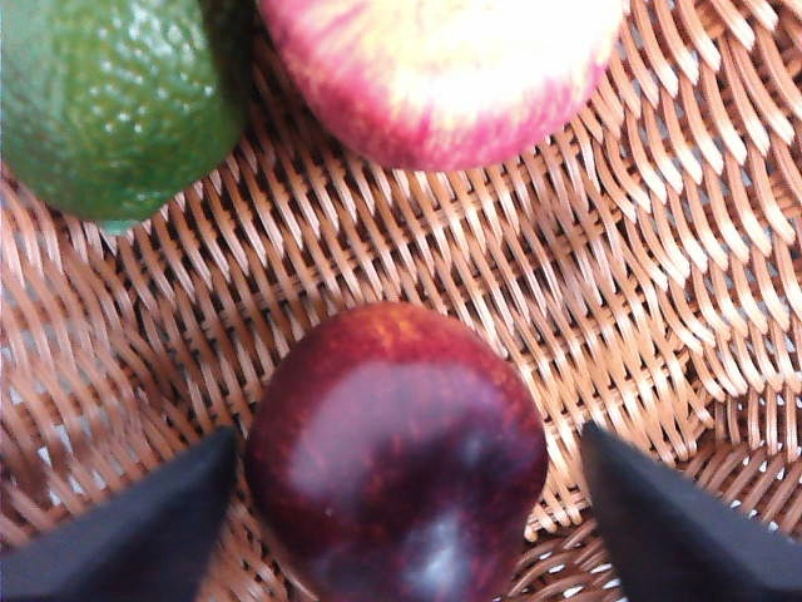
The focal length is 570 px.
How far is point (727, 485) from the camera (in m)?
0.15
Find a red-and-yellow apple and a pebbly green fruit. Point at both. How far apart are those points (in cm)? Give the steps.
Red-and-yellow apple: at (439, 69), depth ≈ 9.1 cm
Pebbly green fruit: at (105, 100), depth ≈ 10.2 cm
Gap in the image plane ≈ 5.9 cm
Depth gap = 10.2 - 9.1 = 1.1 cm
Total distance = sqrt(gap in the image plane^2 + depth gap^2) = sqrt(5.9^2 + 1.1^2) = 6.0 cm
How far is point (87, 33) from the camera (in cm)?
9.7
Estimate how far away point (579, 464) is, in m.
0.16
